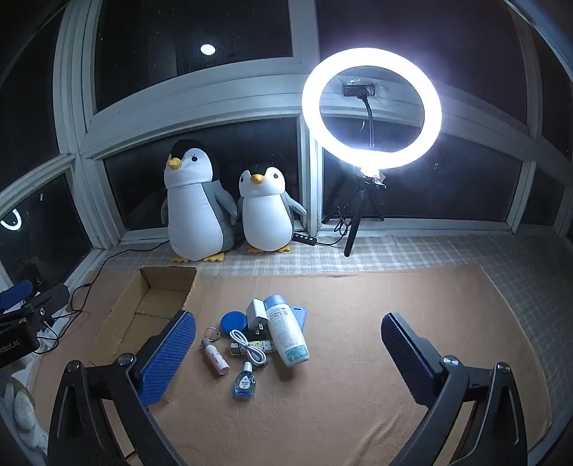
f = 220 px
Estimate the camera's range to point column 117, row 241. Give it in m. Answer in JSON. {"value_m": 0.634}
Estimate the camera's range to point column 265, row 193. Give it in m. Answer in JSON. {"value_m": 0.472}
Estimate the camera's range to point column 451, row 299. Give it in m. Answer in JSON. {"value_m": 0.378}
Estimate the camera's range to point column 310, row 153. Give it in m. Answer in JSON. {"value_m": 0.471}
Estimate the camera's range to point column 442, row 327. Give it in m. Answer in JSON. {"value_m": 0.329}
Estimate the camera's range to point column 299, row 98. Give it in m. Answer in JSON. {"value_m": 0.387}
